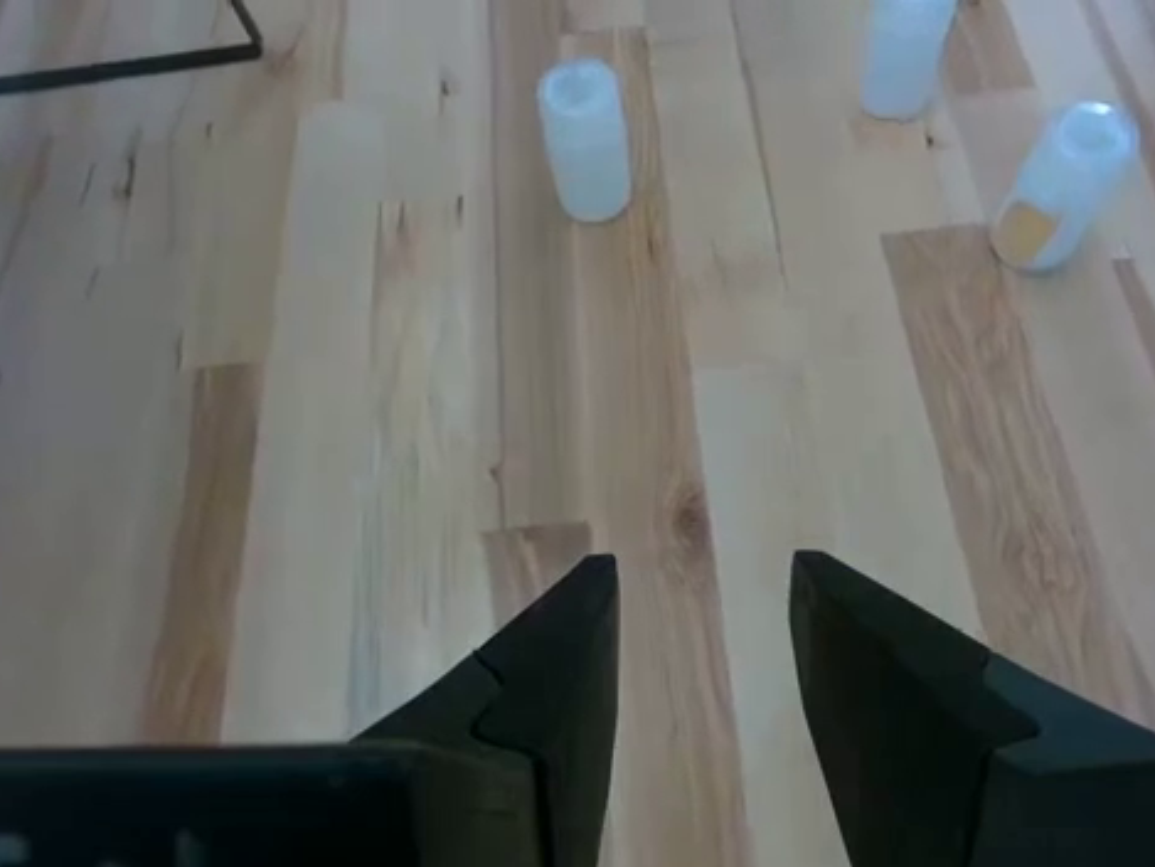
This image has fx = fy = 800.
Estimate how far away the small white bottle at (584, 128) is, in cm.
32.7
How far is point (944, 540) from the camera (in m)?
0.285
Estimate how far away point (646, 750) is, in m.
0.261
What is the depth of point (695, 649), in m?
0.274
